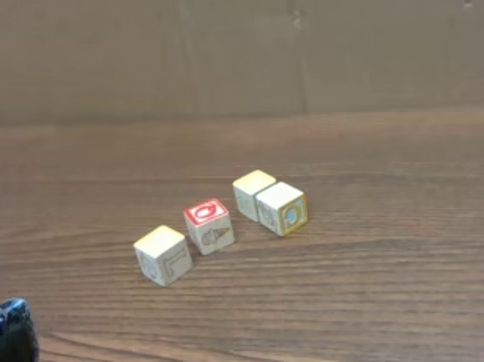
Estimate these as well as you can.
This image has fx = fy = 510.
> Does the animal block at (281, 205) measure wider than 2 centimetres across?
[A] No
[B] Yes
[B]
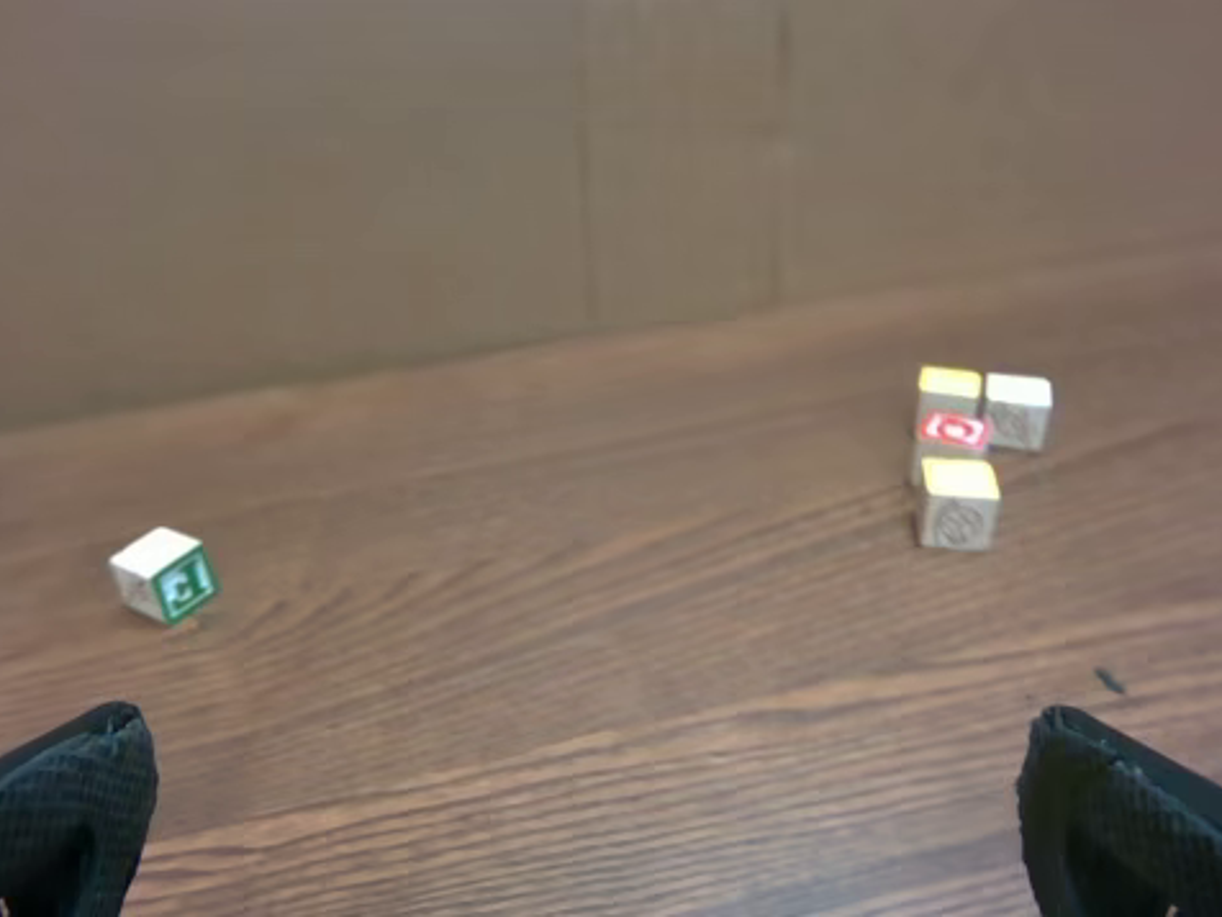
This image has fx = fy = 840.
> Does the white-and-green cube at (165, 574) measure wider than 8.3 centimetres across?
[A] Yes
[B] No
[B]
